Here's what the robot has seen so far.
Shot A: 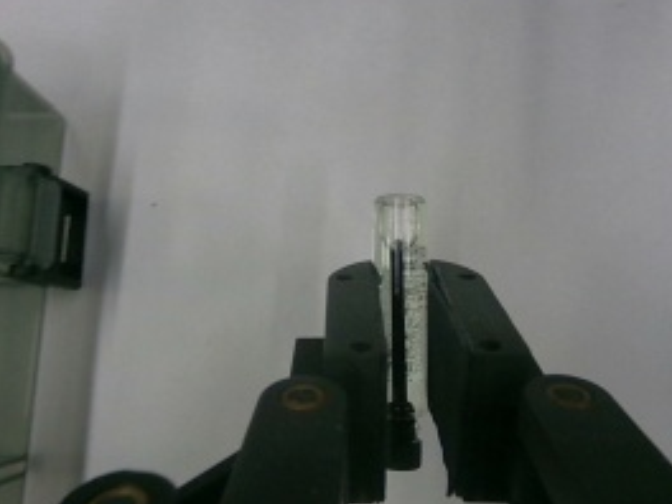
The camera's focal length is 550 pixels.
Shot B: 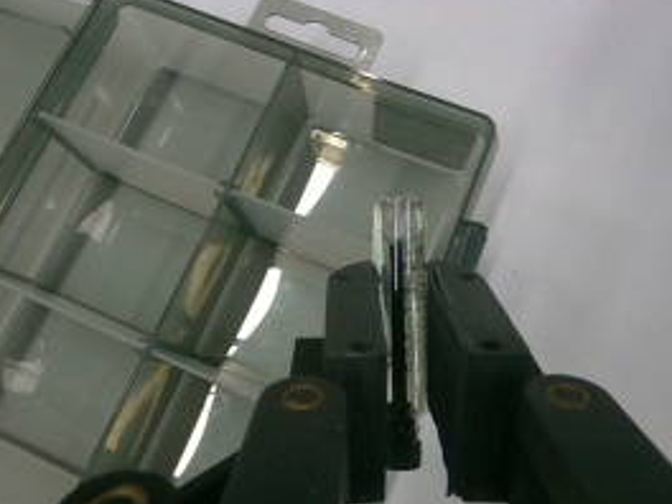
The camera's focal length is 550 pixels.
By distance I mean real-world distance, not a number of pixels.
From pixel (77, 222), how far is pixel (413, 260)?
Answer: Taking depth into account, pixel (77, 222) and pixel (413, 260) are 6.0 inches apart.
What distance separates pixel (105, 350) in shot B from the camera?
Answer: Pixel (105, 350) in shot B appears at a camera distance of 7.5 inches.
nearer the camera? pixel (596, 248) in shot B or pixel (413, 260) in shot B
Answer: Of pixel (596, 248) in shot B and pixel (413, 260) in shot B, the camera is closer to pixel (413, 260) in shot B.
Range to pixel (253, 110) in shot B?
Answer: Looking through the camera, pixel (253, 110) in shot B is about 8.1 inches away.
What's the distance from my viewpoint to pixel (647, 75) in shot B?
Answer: From the lens, pixel (647, 75) in shot B is about 7.9 inches away.
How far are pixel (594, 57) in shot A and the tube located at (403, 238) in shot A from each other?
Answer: The estimated distance from the tube located at (403, 238) in shot A to pixel (594, 57) in shot A is 4.3 inches.
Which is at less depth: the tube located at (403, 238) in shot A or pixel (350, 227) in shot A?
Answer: Measured from the camera, the closer of the tube located at (403, 238) in shot A and pixel (350, 227) in shot A is the tube located at (403, 238) in shot A.
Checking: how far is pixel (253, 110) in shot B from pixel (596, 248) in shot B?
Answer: The distance from pixel (253, 110) in shot B to pixel (596, 248) in shot B is 5.2 inches.
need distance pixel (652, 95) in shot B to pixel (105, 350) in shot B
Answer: A string stretched from pixel (652, 95) in shot B to pixel (105, 350) in shot B would measure 8.5 inches.
